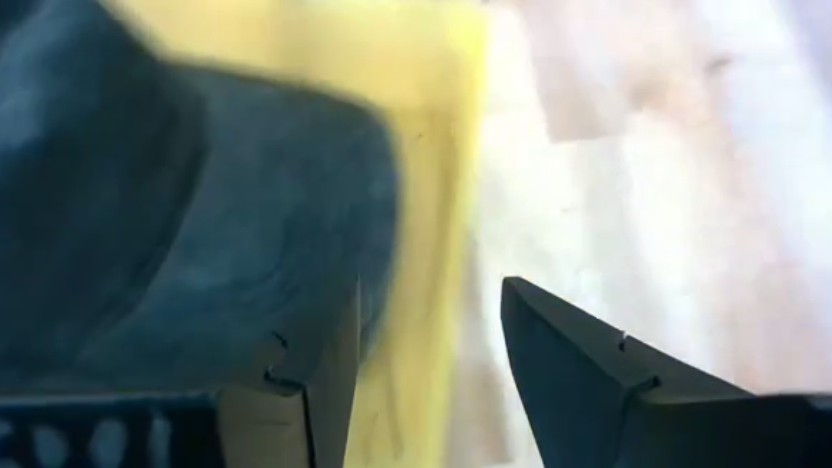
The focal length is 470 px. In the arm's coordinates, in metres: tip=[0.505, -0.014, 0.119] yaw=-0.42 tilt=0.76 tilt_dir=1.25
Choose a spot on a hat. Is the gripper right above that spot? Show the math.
Hat: at (165, 188)
Spot straight below the gripper: (441, 350)
Error right in the image ≈ -0.118 m
Error up in the image ≈ 0.065 m
Image right, in the arm's axes = (cos(yaw), sin(yaw)) = (cos(-0.42), sin(-0.42)) = (0.913, -0.408)
Image up, in the arm's axes = (-sin(yaw), cos(yaw)) = (0.408, 0.913)
Move = error right * image right + error up * image up = -0.118 * (0.913, -0.408) + 0.065 * (0.408, 0.913) = (-0.081, 0.107) m
Target = tip + move = (0.505, -0.014) + (-0.081, 0.107) = (0.424, 0.093) m
Distance to move = sqrt((-0.081)^2 + 0.107^2) = 0.134 m
Lined up (within 0.02 m)? 0.134 >= 0.02, so no
